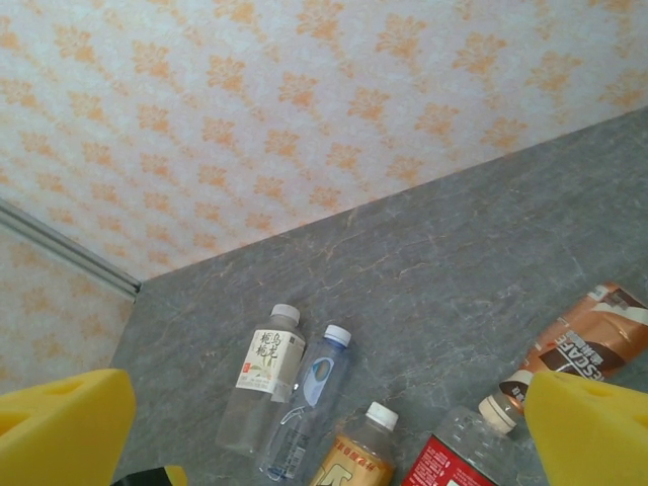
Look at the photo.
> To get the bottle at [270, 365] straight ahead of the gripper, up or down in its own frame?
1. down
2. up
1
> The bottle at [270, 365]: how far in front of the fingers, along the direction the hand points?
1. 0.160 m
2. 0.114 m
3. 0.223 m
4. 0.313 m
4
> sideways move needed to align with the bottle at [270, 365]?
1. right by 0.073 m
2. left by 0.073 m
2
